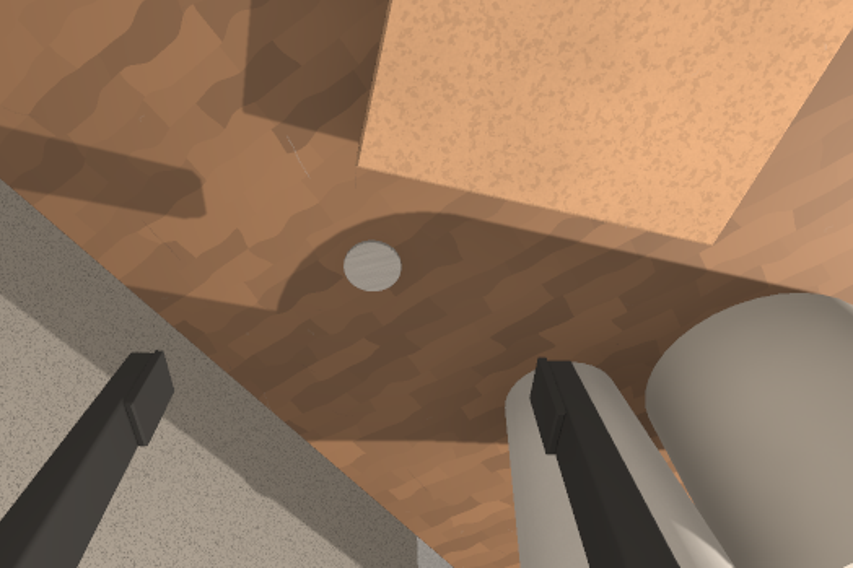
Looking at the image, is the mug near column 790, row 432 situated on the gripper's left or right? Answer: My answer: right.
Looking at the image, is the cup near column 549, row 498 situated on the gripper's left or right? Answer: My answer: right.
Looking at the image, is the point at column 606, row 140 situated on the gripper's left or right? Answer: My answer: right.
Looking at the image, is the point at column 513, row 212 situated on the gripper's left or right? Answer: My answer: right.
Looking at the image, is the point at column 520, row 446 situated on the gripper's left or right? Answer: My answer: right.
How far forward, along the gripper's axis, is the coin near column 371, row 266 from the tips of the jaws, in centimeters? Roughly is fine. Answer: Approximately 6 cm.
